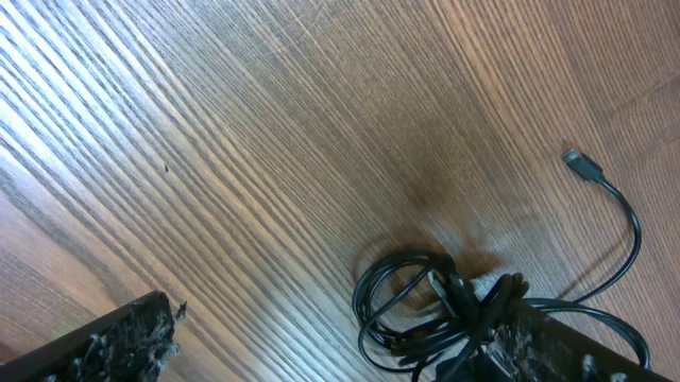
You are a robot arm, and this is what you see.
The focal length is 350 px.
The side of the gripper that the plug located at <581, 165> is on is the right.
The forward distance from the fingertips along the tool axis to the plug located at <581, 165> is 12.2 centimeters.
